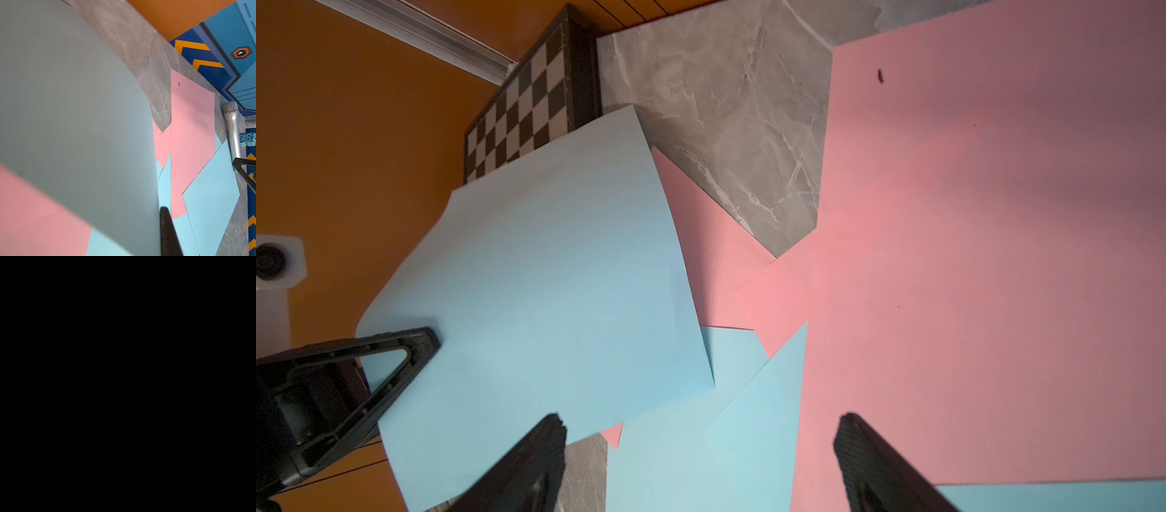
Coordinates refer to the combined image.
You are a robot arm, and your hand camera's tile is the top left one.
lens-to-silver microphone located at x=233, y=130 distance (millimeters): 480
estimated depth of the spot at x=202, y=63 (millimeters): 415
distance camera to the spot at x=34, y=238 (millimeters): 190
